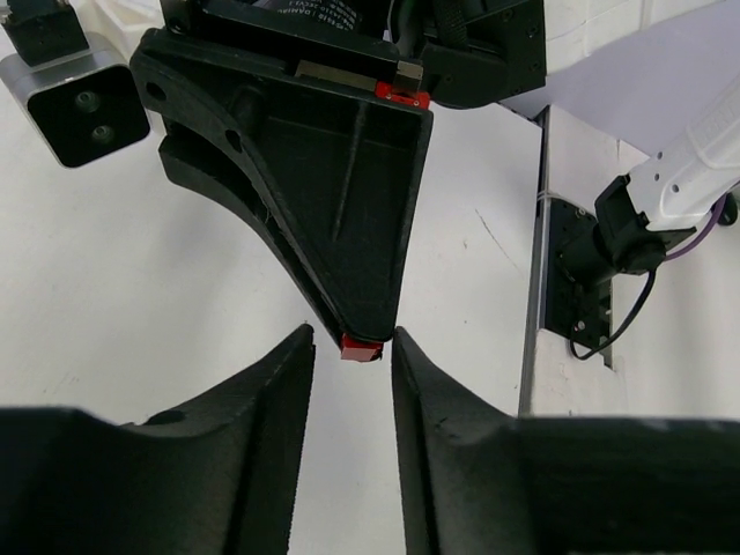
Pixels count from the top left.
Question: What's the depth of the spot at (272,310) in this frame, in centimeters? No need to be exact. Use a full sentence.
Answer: The distance from the camera to the spot at (272,310) is 41 centimeters.

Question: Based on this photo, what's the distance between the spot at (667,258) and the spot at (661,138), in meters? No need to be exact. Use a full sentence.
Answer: The vector from the spot at (667,258) to the spot at (661,138) has a length of 0.25 meters.

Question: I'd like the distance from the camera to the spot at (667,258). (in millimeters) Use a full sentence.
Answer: The range from the camera to the spot at (667,258) is 562 millimeters.

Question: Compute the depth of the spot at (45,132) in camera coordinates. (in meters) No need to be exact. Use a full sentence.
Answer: Along the camera's viewing axis, the spot at (45,132) is 0.17 meters out.

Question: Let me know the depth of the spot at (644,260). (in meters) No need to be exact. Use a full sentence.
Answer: In this image, the depth of the spot at (644,260) is roughly 0.45 meters.

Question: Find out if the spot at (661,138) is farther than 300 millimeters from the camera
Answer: Yep

